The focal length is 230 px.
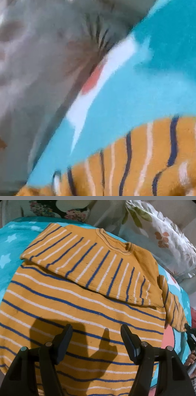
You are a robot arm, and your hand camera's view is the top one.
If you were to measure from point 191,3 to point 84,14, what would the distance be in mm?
142

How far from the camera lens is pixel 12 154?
38.6 cm

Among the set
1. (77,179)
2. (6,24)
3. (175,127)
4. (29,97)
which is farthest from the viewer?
(29,97)

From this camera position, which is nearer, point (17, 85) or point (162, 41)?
point (162, 41)

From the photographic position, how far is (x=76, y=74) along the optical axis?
0.332m

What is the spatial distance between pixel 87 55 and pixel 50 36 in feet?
0.199

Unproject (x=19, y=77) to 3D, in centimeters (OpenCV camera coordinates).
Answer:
(-11.3, -3.4, 31.2)

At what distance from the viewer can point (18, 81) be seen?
1.031 feet

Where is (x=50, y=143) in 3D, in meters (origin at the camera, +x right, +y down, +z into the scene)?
(-0.081, 0.072, 0.377)

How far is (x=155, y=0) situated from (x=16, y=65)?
0.206 meters

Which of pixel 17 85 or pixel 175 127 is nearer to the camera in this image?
pixel 175 127

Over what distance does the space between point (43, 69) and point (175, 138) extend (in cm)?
23.3

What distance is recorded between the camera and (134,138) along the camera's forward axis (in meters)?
0.163

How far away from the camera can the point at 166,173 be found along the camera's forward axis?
111mm

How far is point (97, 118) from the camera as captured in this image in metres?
0.250

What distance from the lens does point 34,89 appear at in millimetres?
327

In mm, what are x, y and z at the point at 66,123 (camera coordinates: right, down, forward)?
(-47, 36, 342)

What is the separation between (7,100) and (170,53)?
0.794 feet

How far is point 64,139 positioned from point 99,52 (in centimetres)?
13.1

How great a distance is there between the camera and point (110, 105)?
234 mm

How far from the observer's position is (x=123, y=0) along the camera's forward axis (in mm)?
293

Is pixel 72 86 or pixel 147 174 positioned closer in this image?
pixel 147 174

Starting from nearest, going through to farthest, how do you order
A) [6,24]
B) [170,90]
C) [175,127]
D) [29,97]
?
[175,127] < [170,90] < [6,24] < [29,97]
